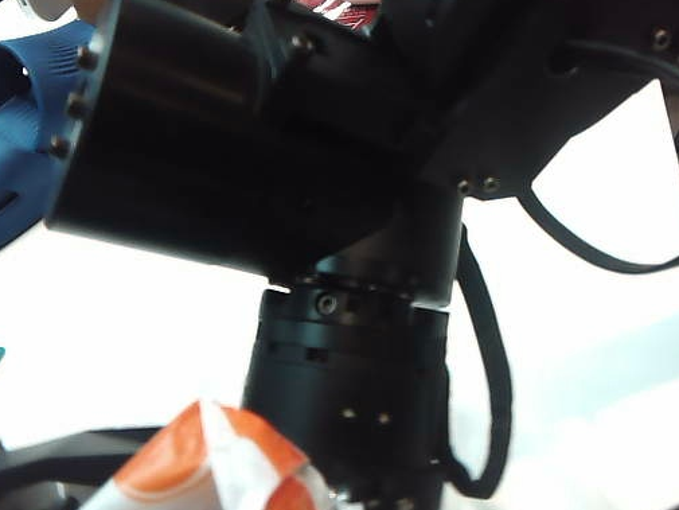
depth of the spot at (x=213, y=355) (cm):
40.7
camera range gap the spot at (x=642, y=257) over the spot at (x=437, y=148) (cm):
24.2
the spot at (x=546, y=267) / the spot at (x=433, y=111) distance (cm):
28.3
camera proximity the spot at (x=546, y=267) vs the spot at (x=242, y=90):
spot at (x=242, y=90)
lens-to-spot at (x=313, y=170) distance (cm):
14.4
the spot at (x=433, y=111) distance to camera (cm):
14.9
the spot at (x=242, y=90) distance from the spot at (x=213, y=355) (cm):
29.7
